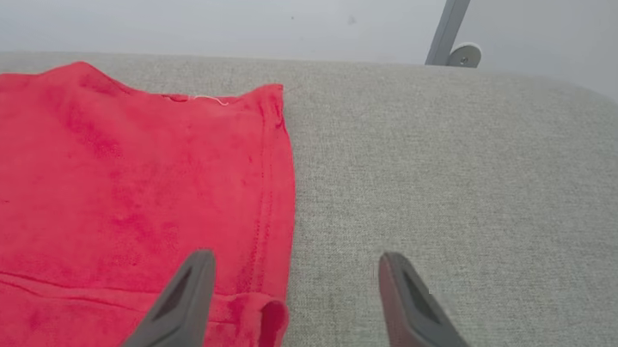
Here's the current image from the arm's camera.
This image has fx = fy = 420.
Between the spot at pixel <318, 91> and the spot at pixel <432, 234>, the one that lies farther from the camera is the spot at pixel <318, 91>.
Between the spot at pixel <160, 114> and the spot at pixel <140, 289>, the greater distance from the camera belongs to the spot at pixel <160, 114>.
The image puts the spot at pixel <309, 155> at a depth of 10.3 inches.
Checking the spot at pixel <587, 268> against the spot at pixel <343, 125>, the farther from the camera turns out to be the spot at pixel <343, 125>.
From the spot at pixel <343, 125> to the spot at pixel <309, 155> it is 1.6 inches.
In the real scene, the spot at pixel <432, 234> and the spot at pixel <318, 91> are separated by 5.4 inches, point to point.
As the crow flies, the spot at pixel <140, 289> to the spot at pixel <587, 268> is 9.1 inches.
